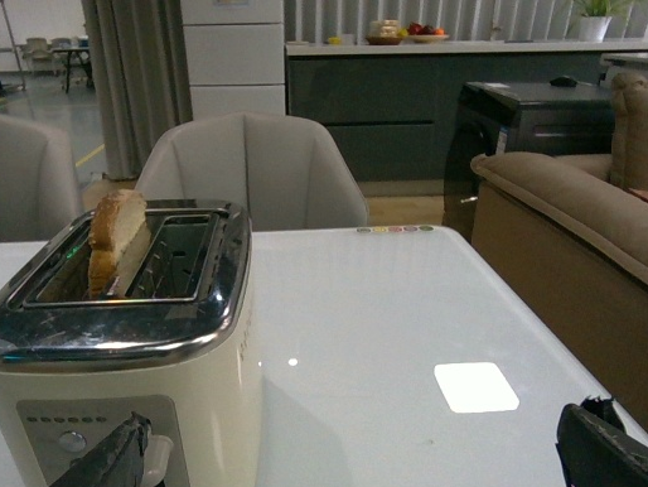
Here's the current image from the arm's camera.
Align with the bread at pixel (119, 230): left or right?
left
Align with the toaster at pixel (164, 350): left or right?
left
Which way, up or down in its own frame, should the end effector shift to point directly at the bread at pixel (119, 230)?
down
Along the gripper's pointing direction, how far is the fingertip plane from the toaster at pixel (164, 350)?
5.1in
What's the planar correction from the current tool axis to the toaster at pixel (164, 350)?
2.8in to the left and 2.9in down
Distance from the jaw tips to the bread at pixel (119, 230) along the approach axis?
9.7in
